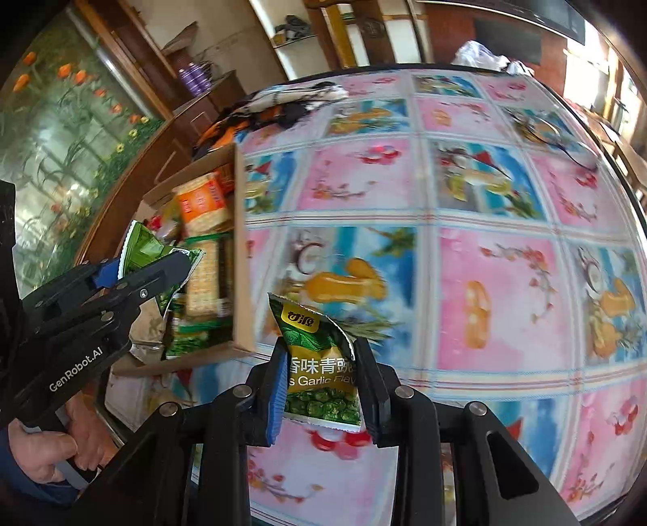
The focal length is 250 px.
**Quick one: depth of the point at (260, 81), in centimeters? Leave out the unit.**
126.3

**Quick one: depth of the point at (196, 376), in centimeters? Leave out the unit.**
21.6

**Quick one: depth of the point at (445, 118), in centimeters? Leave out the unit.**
27.4

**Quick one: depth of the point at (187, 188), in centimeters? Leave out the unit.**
28.3

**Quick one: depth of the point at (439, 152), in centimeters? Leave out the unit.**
24.6

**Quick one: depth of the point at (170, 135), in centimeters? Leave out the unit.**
98.2

